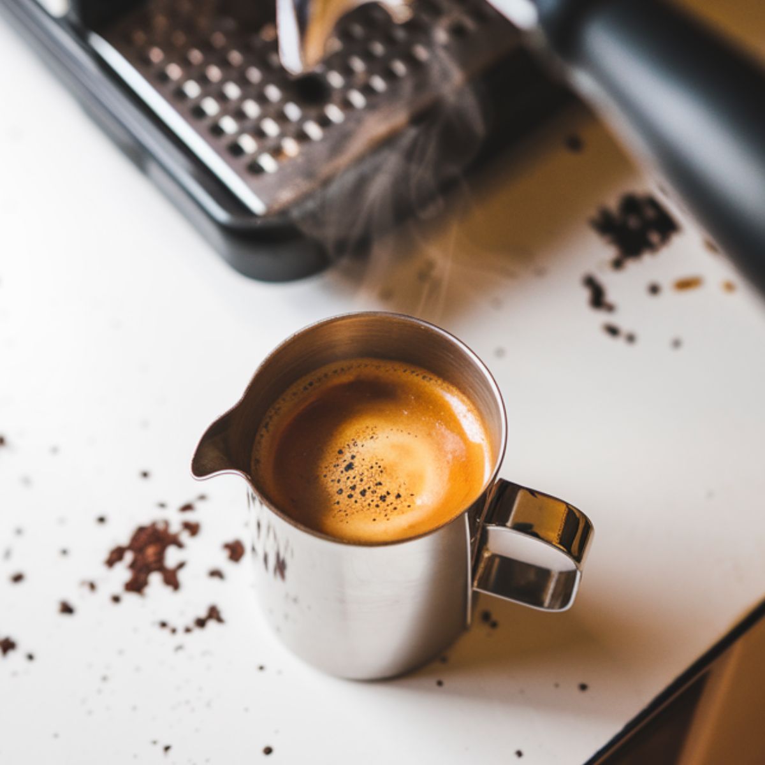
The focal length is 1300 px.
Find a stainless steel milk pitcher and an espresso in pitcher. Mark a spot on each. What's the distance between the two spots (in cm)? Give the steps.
Stainless steel milk pitcher: at (409, 572), depth ~ 34.6 cm
Espresso in pitcher: at (371, 452), depth ~ 39.5 cm
Offset in the image plane ~ 3.1 cm
Depth offset = 39.5 - 34.6 = 4.9 cm
Total distance = sqrt(offset in the image plane**2 + depth offset**2) = sqrt(3.1**2 + 4.9**2) = 5.8 cm
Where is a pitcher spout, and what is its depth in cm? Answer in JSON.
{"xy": [217, 451], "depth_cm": 34.9}
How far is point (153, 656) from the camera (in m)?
0.405
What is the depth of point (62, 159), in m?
0.509
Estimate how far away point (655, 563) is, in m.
0.424
